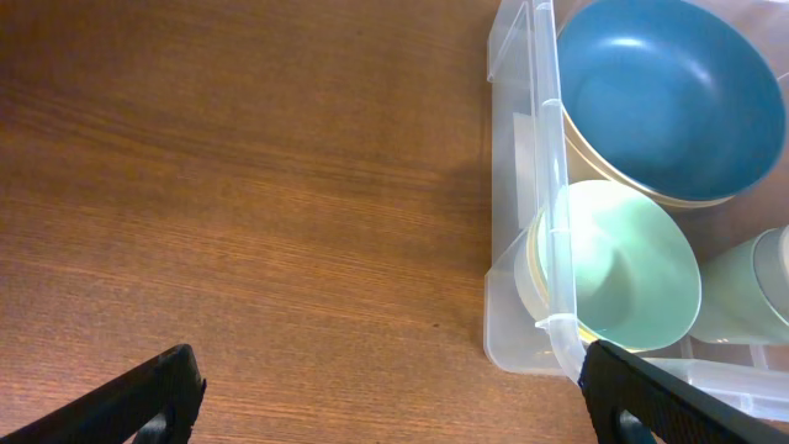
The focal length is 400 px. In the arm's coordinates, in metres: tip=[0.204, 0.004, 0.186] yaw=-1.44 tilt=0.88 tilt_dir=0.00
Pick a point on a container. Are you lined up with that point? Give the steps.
Container: at (755, 378)
Spot straight below the gripper: (345, 386)
Error right in the image ~ 0.204 m
Error up in the image ~ 0.004 m
Image right, in the arm's axes = (cos(yaw), sin(yaw)) = (cos(-1.44), sin(-1.44)) = (0.130, -0.991)
Image up, in the arm's axes = (-sin(yaw), cos(yaw)) = (0.991, 0.130)
Move = error right * image right + error up * image up = 0.204 * (0.130, -0.991) + 0.004 * (0.991, 0.130) = (0.030, -0.202) m
Goal = tip + move = (0.204, 0.004) + (0.030, -0.202) = (0.234, -0.198) m
Distance to move = sqrt(0.030**2 + (-0.202)**2) = 0.204 m
Lined up (within 0.02 m)? 0.204 >= 0.02, so no
